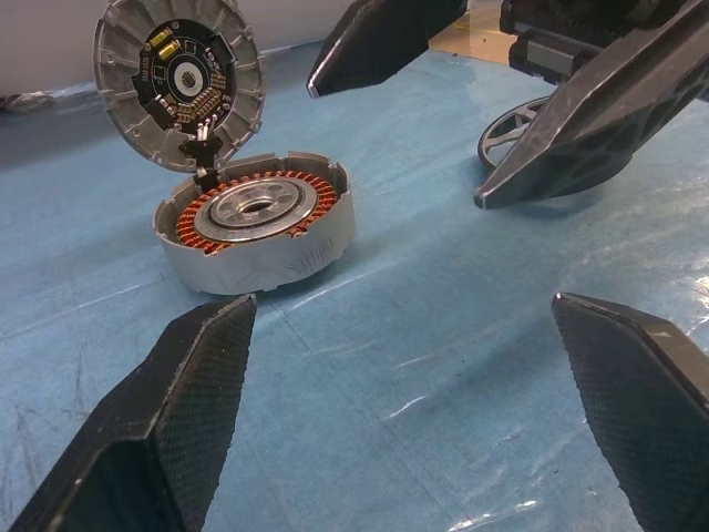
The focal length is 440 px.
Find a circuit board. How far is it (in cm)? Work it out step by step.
Location: (183, 83)
Opposite edges: (175, 129), (196, 22)
Apparent size = sqrt((196 - 175)^2 + (129 - 22)^2) = 109 px
Actual size ≈ 5.2 cm
Depth = focal length * actual size / apparent size = 440 * 5.2 / 109 = 21.0 cm
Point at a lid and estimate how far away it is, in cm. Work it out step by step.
Location: (175, 61)
Opposite edges: (98, 85), (261, 85)
Apparent size = 261 - 98 = 163 px
Actual size ≈ 7.9 cm
Depth = focal length * actual size / apparent size = 440 * 7.9 / 163 = 21.3 cm
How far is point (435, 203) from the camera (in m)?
0.231
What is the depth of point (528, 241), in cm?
19.8
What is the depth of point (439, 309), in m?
0.171
